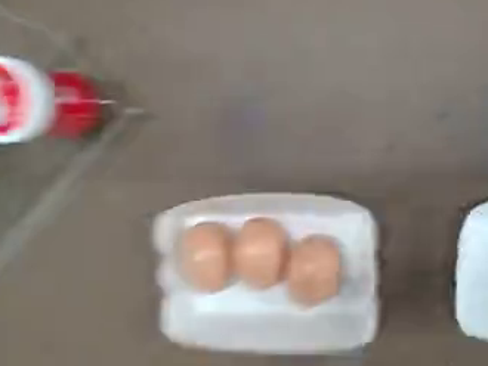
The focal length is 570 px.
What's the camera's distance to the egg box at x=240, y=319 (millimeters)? In this image, the depth of the egg box at x=240, y=319 is roughly 481mm.
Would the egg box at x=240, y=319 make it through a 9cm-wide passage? No
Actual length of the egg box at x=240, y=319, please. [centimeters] The maximum extent of the egg box at x=240, y=319 is roughly 18.5cm.
